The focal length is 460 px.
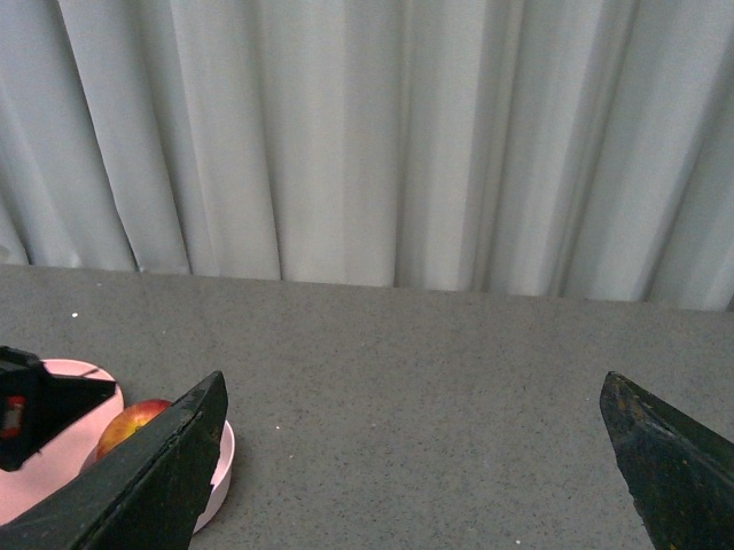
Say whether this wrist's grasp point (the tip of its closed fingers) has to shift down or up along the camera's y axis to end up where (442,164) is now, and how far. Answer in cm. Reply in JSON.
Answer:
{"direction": "up", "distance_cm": 17.5}

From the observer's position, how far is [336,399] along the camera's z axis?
494 mm

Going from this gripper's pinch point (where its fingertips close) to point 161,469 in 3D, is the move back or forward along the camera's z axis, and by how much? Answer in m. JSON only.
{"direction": "back", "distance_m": 0.027}

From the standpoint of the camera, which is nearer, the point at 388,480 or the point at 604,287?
the point at 388,480

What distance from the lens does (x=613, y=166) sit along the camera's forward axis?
618mm

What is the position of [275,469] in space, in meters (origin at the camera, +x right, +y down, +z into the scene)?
(-0.084, 0.174, 0.419)

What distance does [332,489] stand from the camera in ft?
1.32

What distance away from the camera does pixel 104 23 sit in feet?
1.70

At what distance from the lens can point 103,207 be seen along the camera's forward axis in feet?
2.18

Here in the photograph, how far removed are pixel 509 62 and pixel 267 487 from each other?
544 mm

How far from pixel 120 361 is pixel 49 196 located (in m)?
0.29

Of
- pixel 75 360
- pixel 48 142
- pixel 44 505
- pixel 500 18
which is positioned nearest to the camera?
pixel 44 505

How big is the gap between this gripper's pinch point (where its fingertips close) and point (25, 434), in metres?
0.31

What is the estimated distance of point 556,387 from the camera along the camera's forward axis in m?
0.51

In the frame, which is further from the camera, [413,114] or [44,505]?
[413,114]

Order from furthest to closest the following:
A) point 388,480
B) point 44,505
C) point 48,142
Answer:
point 48,142 > point 388,480 > point 44,505

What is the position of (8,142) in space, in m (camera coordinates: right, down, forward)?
(-0.494, -0.190, 0.623)

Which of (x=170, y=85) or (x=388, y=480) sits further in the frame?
(x=170, y=85)

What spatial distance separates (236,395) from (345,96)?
0.37 m

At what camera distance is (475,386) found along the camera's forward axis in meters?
0.51

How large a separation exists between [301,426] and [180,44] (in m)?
0.45

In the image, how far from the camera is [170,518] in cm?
7.7

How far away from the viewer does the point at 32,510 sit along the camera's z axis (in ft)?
0.20

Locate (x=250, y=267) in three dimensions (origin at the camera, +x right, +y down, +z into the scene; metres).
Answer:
(-0.179, -0.020, 0.701)

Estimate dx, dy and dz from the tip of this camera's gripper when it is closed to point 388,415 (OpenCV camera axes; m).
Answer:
(0.014, 0.118, 0.375)

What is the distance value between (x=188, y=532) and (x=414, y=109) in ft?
1.88

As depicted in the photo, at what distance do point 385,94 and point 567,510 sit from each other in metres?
0.48
